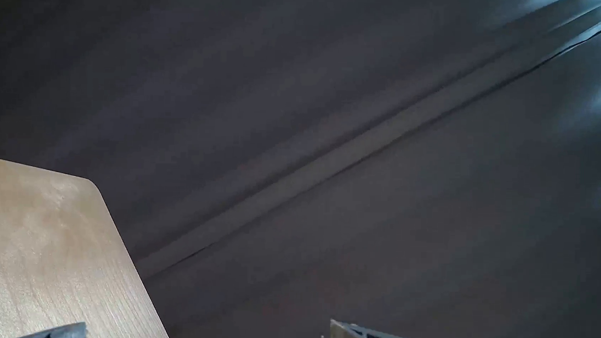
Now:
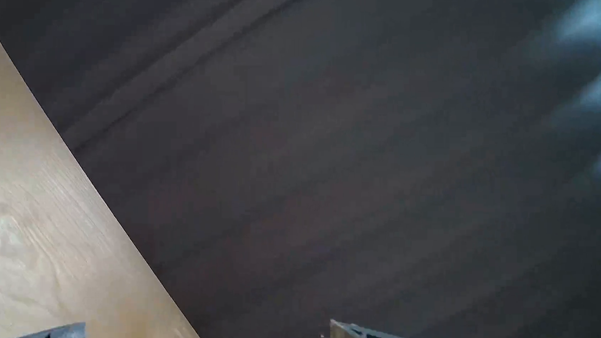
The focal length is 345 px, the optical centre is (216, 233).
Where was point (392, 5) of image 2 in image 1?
[470, 156]
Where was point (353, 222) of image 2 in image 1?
out of view
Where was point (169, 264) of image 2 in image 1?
out of view
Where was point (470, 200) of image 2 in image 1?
out of view
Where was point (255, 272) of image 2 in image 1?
out of view
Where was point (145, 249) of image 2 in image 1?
out of view
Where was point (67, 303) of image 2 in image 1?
out of view
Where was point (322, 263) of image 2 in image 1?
out of view
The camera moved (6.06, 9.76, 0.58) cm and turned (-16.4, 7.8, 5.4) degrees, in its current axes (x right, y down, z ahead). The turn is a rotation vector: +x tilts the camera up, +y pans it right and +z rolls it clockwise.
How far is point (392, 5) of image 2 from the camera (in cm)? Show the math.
Same point in image 1: (470, 156)
Lens distortion: too large to triangulate
Depth by eye ≈ 80.1 cm
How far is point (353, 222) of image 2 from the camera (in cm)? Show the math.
Same point in image 1: out of view, so can't triangulate
Depth by eye ≈ 96.3 cm
